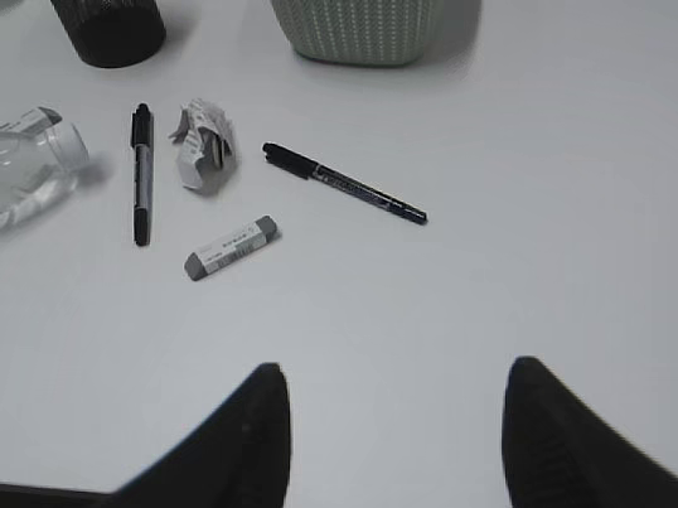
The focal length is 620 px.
For this image, determine the depth of the paper near <206, 129>.
0.426 m

How far is the fingertip position from the black pen near <298, 164>?
0.358 m

To get my fingers lined up with the paper near <206, 129>, which way and how far do I move sideways?
0.127 m to the left

